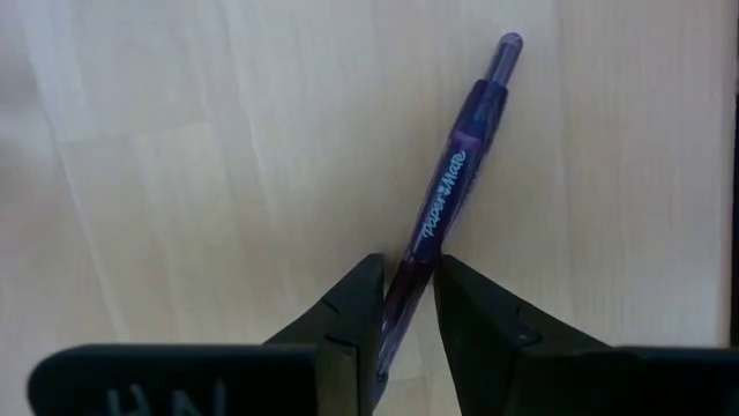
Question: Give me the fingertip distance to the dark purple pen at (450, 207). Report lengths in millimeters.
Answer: 27mm.

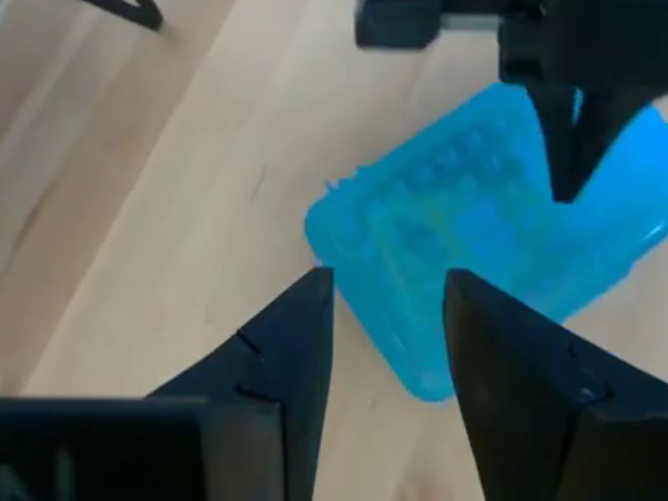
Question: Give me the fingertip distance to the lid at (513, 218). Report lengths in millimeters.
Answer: 211mm.

